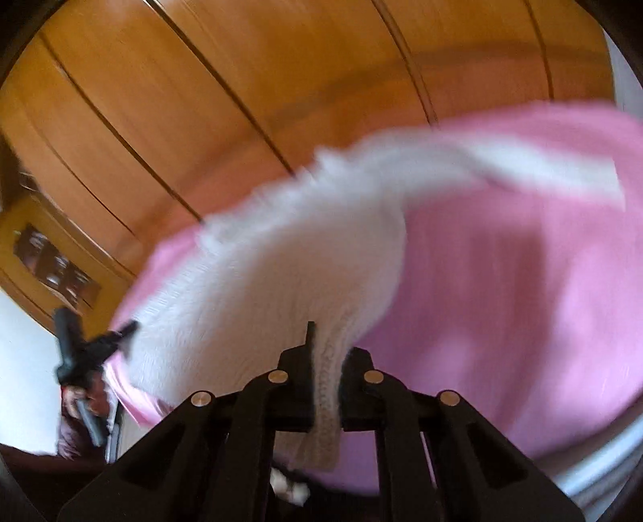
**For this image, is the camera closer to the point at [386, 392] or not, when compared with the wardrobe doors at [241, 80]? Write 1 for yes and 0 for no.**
1

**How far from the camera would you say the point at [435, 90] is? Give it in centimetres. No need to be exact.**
38cm

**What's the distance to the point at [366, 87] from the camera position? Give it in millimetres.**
406mm

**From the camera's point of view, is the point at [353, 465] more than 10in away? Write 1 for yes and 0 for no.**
0

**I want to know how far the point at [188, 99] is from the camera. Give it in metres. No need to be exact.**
0.42m

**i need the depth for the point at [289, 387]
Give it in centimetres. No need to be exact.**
8cm

